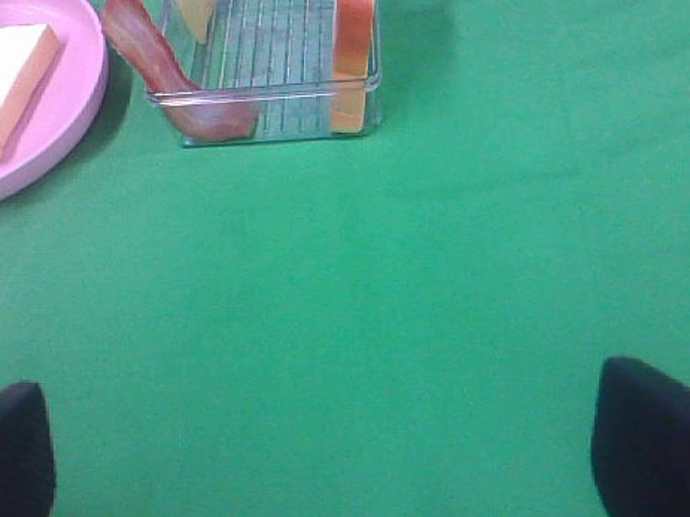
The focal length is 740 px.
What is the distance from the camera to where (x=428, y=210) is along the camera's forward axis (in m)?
0.395

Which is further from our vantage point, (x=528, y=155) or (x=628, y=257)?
(x=528, y=155)

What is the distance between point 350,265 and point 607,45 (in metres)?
0.211

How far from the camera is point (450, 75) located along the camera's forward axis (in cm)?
44.7

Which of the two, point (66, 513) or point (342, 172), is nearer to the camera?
point (66, 513)

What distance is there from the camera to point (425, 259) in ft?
1.243

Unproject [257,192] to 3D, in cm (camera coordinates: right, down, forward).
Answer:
(-4.9, -3.7, 41.2)

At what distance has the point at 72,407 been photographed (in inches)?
13.92

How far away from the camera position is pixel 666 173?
1.297ft

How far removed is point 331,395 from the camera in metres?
0.345

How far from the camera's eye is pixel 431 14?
0.477m

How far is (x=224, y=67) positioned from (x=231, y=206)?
111 mm

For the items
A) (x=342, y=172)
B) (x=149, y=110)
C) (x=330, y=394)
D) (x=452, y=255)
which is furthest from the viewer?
(x=149, y=110)

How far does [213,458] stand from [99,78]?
0.793 ft

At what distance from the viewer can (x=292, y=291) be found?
0.376m

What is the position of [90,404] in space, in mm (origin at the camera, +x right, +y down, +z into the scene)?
(-121, 69, 354)

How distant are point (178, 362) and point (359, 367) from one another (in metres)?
0.088

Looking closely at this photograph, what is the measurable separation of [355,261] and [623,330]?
12.9 cm

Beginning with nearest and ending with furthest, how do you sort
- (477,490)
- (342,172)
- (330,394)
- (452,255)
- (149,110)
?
1. (477,490)
2. (330,394)
3. (452,255)
4. (342,172)
5. (149,110)

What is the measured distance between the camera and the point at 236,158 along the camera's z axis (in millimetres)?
427

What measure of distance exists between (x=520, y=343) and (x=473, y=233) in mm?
64

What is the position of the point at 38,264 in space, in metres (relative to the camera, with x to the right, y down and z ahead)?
(-0.167, 0.003, 0.399)

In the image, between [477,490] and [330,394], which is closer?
[477,490]
